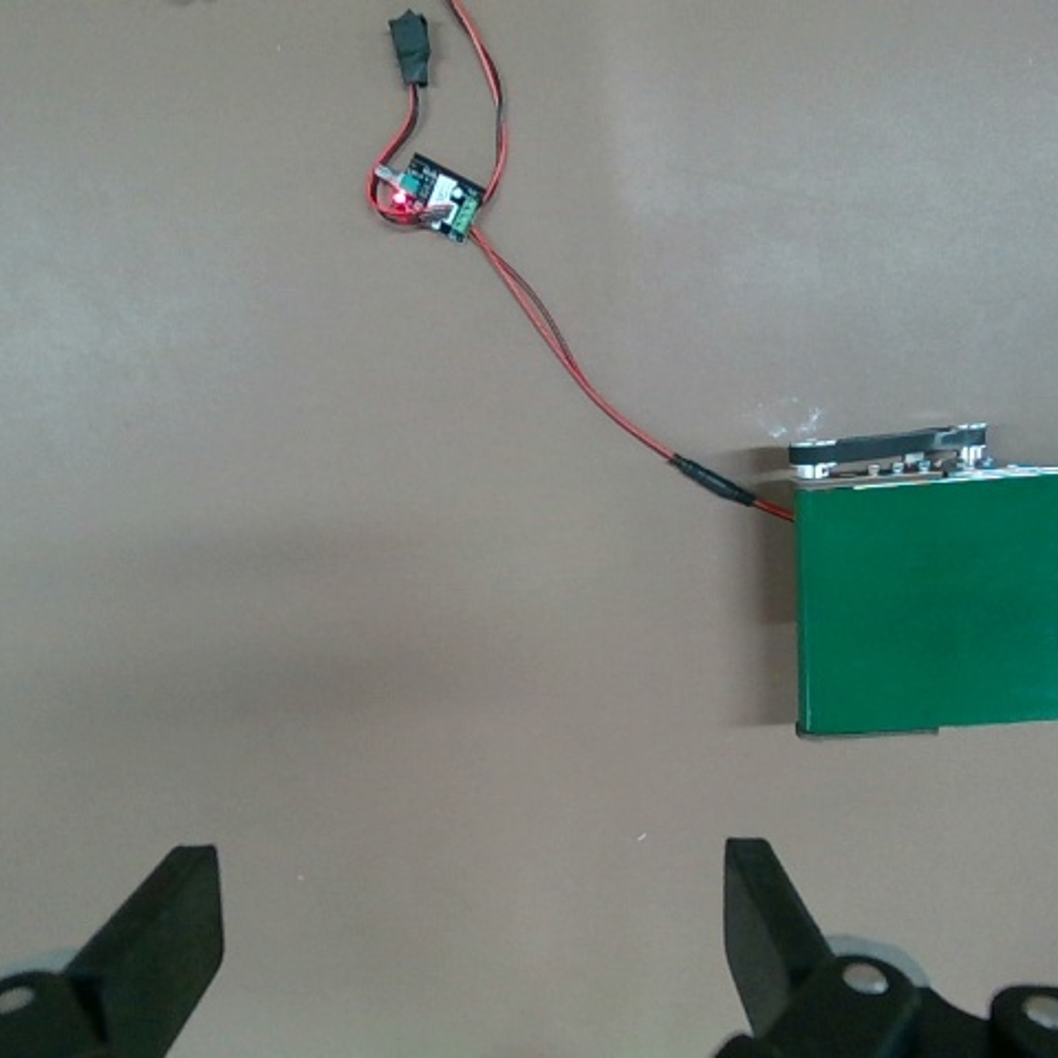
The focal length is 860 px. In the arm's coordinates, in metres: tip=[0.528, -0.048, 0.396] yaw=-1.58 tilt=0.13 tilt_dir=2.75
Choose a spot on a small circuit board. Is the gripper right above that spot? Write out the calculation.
Small circuit board: pixel (448, 199)
Where the gripper would land: (546, 504)
Error right in the picture ≈ -0.056 m
Error up in the picture ≈ 0.189 m
Picture right, in the arm's axes = (cos(yaw), sin(yaw)) = (cos(-1.58), sin(-1.58)) = (-0.009, -1.000)
Picture up, in the arm's axes = (-sin(yaw), cos(yaw)) = (1.000, -0.009)
Move = error right × picture right + error up × picture up = -0.056 × (-0.009, -1.000) + 0.189 × (1.000, -0.009) = (0.190, 0.054) m
Target = tip + move = (0.528, -0.048) + (0.190, 0.054) = (0.718, 0.006) m
Distance to move = √(0.190² + 0.054²) = 0.198 m
Lined up (within 0.02 m)? 0.198 ≥ 0.02, so no
